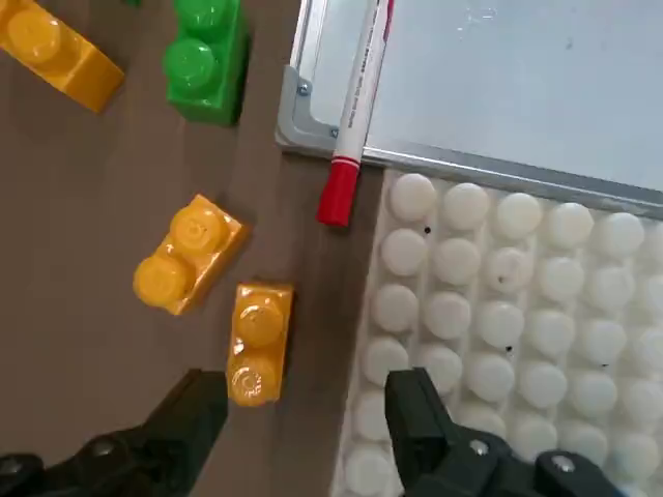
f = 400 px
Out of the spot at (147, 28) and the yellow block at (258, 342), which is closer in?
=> The yellow block at (258, 342).
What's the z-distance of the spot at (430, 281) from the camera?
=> 0.230 m.
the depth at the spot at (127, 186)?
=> 0.254 m.
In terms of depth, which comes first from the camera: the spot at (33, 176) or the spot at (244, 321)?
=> The spot at (244, 321).
